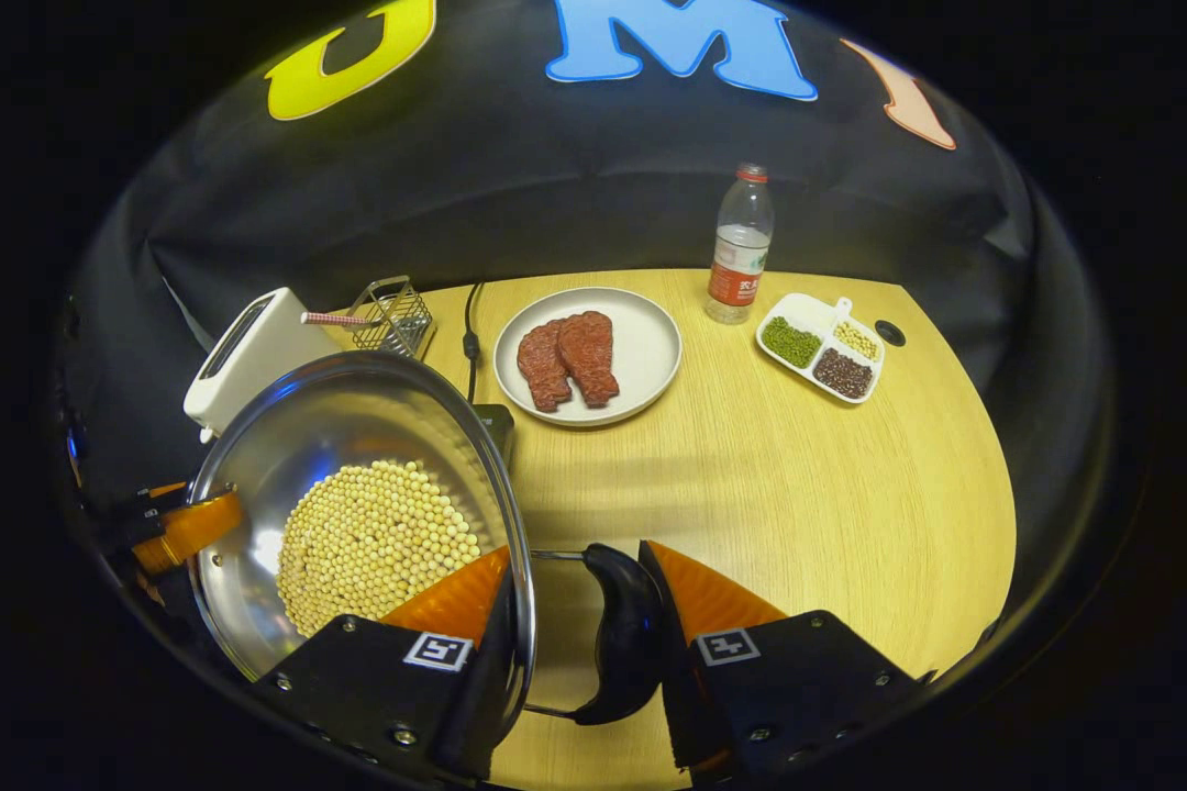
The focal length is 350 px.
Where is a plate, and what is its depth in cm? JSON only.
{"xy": [644, 327], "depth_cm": 40.9}
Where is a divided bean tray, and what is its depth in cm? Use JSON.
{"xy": [806, 311], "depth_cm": 37.8}
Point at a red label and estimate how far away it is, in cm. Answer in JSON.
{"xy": [732, 289], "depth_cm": 35.8}
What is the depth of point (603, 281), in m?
0.496
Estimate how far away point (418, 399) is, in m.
0.164
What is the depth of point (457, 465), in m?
0.169
